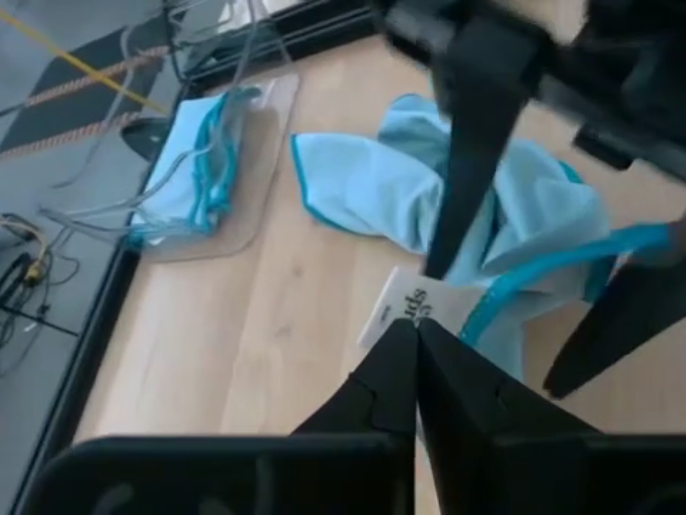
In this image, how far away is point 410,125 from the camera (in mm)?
342

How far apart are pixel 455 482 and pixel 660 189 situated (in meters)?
0.269

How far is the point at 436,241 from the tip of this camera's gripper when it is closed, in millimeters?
44

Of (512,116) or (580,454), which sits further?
(512,116)

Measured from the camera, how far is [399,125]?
0.346 metres

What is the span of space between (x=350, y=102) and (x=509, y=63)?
0.331m

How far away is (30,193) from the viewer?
269.7cm

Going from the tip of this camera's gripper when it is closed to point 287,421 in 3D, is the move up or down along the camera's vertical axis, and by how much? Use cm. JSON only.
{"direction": "down", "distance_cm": 9.1}

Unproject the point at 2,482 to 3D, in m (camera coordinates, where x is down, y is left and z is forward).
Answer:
(0.814, 1.229, 1.736)

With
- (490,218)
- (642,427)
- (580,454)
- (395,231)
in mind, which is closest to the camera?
(580,454)

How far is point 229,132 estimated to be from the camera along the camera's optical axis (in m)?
0.463

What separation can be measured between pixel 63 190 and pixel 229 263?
2549mm

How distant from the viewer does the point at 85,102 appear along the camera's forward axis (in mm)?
2929

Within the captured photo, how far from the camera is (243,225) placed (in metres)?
0.426

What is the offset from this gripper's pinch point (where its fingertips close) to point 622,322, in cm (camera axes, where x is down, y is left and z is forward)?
(-0.1, -6.2, 1.8)

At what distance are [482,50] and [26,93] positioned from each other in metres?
4.118

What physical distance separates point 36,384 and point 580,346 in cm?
223.7

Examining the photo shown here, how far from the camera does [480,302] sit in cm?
13.6

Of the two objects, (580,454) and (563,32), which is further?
(563,32)

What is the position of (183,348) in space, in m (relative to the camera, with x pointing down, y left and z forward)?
(0.076, 0.132, 0.395)

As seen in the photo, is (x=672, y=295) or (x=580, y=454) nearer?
(x=580, y=454)

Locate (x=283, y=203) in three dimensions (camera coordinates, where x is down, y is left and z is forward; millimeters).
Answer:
(-48, 52, 417)

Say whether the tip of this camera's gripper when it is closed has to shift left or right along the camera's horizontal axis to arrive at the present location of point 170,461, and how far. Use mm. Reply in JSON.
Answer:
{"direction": "left", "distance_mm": 30}

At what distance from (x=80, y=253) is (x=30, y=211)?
679mm

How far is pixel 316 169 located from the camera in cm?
37.5

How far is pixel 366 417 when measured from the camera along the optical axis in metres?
0.062

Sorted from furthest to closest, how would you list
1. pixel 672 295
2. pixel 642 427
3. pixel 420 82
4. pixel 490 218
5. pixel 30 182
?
pixel 30 182, pixel 420 82, pixel 490 218, pixel 642 427, pixel 672 295
